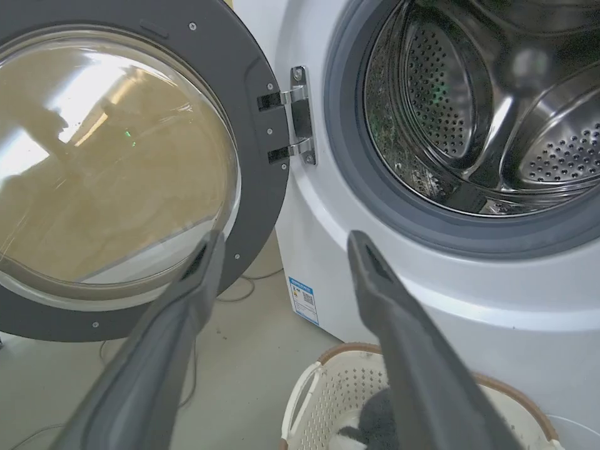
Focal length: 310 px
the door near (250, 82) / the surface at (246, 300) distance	24.0 inches
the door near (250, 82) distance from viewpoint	14.9 inches
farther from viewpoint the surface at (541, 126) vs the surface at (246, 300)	The surface at (246, 300)
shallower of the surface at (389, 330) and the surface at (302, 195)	The surface at (389, 330)
